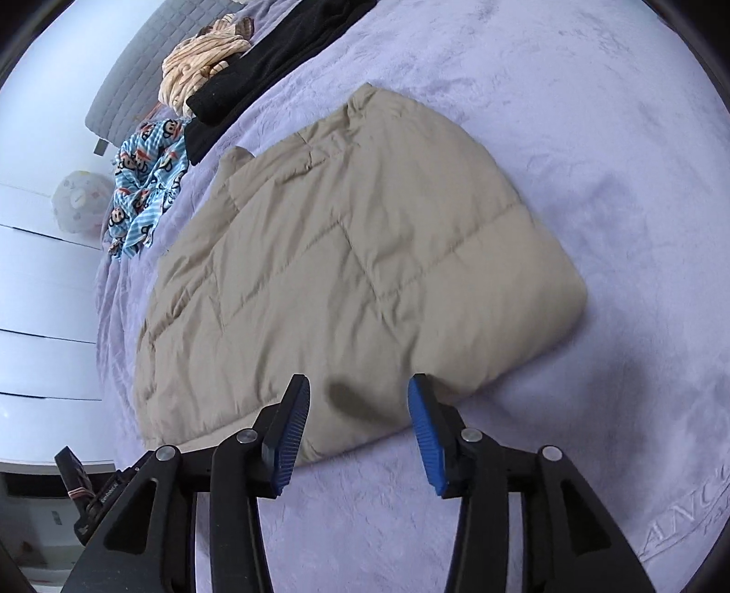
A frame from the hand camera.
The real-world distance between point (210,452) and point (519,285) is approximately 0.13 m.
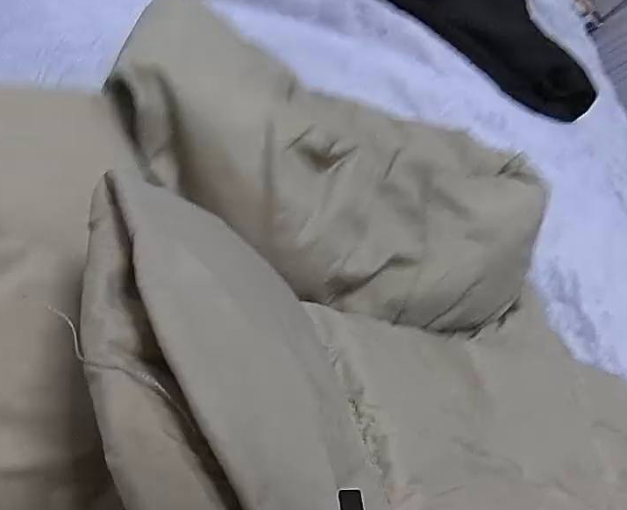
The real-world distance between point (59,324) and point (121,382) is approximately 0.07 m.
